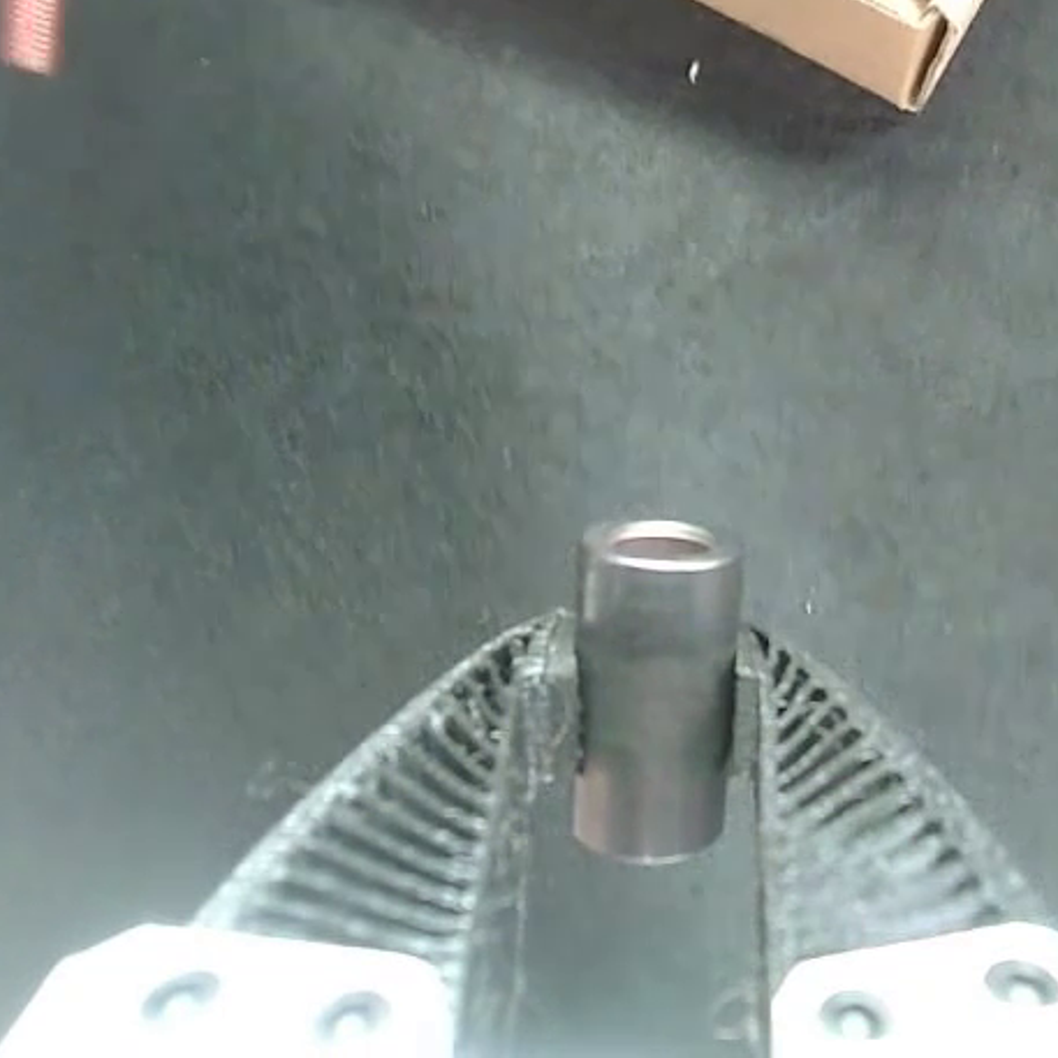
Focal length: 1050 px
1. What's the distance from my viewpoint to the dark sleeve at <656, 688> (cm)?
Around 11.9cm.
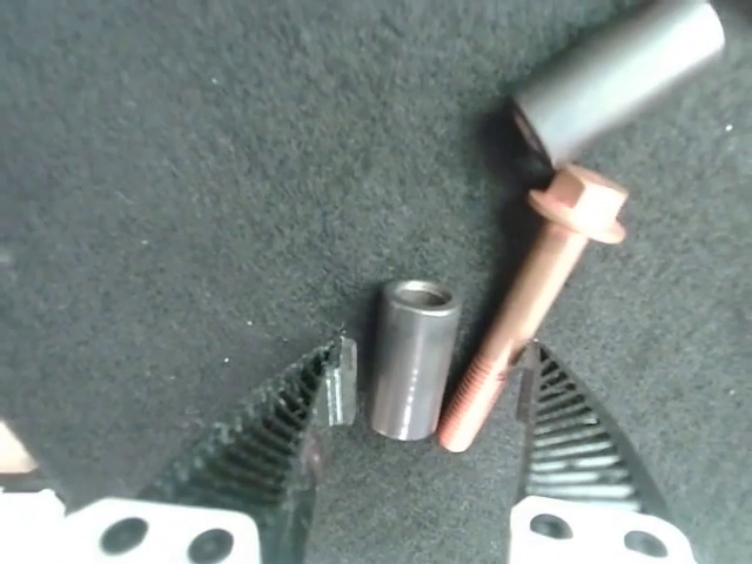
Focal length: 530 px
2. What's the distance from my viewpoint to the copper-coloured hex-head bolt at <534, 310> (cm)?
Around 12.9cm.
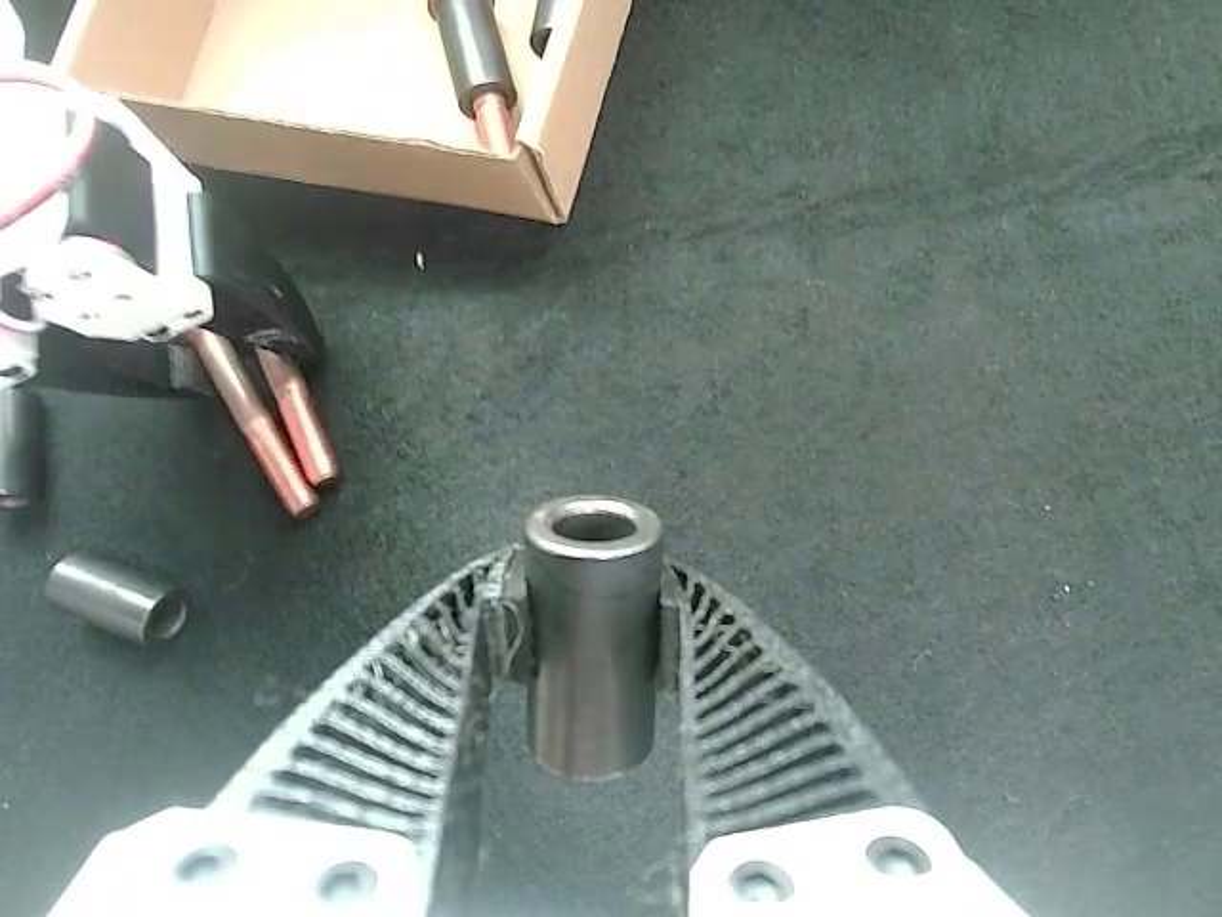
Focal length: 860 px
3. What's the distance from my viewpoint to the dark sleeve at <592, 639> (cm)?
Around 12.3cm.
